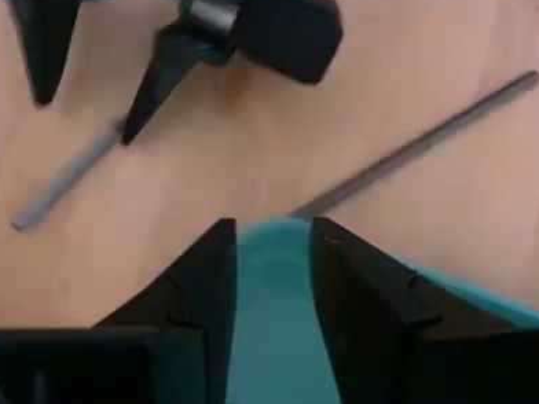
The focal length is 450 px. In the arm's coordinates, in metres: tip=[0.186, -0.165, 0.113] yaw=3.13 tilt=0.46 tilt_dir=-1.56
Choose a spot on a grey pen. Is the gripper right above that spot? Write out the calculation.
Grey pen: at (35, 212)
Spot straight below the gripper: (253, 229)
Error right in the image ≈ -0.117 m
Error up in the image ≈ 0.009 m
Image right, in the arm's axes = (cos(yaw), sin(yaw)) = (cos(3.13), sin(3.13)) = (-1.000, 0.012)
Image up, in the arm's axes = (-sin(yaw), cos(yaw)) = (-0.012, -1.000)
Move = error right × image right + error up × image up = -0.117 × (-1.000, 0.012) + 0.009 × (-0.012, -1.000) = (0.117, -0.010) m
New position = tip + move = (0.186, -0.165) + (0.117, -0.010) = (0.303, -0.175) m
Distance to move = √(0.117² + (-0.010)²) = 0.117 m
Lined up (within 0.02 m)? 0.117 ≥ 0.02, so no
